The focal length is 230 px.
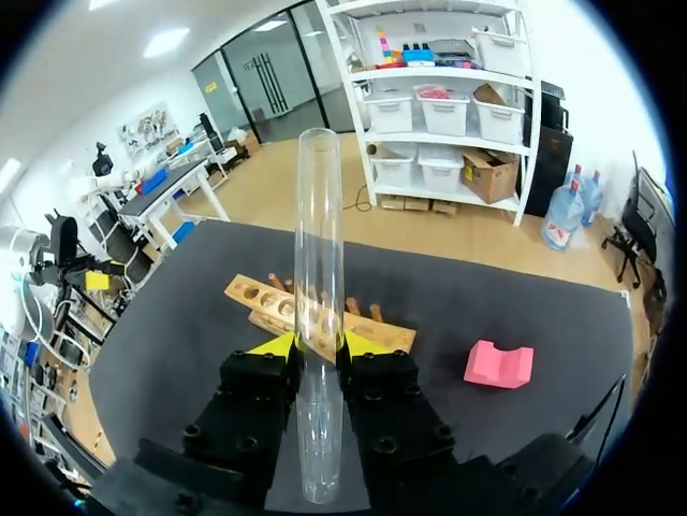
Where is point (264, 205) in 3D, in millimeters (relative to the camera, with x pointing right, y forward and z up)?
(-611, 2164, 434)

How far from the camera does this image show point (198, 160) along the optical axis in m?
1.443

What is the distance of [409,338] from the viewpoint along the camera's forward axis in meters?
0.186

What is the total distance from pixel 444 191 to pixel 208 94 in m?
4.563

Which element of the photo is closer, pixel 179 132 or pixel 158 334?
pixel 158 334

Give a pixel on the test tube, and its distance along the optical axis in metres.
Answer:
(319, 270), 0.101 metres

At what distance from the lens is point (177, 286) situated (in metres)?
0.457

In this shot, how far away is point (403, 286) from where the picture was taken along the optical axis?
0.322m

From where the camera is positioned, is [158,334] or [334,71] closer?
[158,334]

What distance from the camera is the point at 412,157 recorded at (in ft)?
4.364

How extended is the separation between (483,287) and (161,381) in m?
0.571

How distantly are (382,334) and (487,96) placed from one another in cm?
148.7

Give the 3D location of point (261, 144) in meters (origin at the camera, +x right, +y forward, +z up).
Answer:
(-1.194, 3.744, 1.932)

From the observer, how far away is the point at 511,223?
1183 mm

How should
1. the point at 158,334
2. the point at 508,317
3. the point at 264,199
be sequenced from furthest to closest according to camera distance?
the point at 264,199
the point at 158,334
the point at 508,317

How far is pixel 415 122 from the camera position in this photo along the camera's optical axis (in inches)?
48.38

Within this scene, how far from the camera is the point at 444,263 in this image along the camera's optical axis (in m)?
0.325

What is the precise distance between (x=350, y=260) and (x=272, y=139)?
387.6 cm
